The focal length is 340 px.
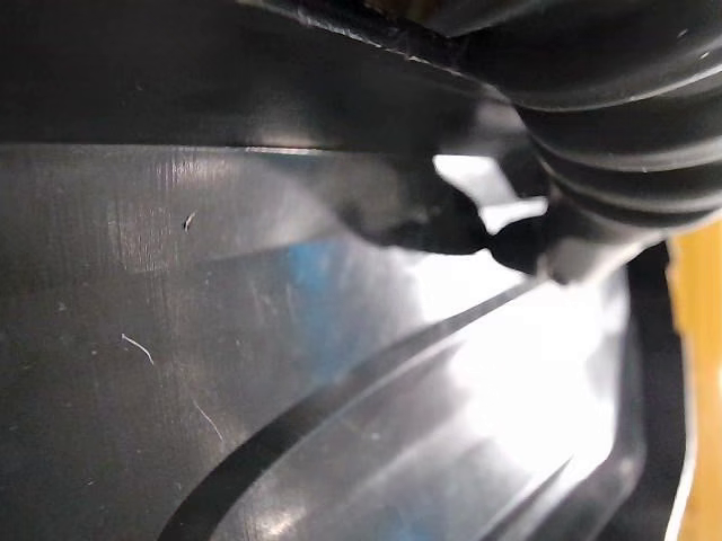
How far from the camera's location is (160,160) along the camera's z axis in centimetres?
7.1

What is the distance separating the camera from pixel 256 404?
8.0 cm

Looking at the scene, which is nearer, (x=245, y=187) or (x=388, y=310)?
(x=245, y=187)

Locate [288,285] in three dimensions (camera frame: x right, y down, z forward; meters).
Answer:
(-0.022, 0.001, 0.089)

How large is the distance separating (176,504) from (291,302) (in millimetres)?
49

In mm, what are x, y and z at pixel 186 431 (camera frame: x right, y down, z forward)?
(-38, 31, 71)

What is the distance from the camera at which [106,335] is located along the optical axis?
6.1 cm

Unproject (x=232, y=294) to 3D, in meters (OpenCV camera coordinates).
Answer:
(-0.033, 0.003, 0.080)

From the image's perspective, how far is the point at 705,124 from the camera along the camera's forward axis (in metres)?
0.053

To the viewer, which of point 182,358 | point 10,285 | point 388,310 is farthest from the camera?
point 388,310

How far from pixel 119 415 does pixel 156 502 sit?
0.075 ft

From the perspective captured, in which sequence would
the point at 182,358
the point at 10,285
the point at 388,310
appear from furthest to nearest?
the point at 388,310 → the point at 182,358 → the point at 10,285

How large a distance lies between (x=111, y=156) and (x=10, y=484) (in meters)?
0.059

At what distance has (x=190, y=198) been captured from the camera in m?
0.075

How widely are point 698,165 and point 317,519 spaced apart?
11.2cm

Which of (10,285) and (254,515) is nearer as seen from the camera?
(10,285)

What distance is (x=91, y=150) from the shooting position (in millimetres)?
65

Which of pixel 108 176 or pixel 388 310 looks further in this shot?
pixel 388 310

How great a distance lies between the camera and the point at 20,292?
52 mm

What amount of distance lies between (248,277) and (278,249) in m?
0.011

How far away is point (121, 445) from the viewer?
0.214 feet

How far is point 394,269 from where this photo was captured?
110 millimetres

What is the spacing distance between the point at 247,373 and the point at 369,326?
0.125 ft
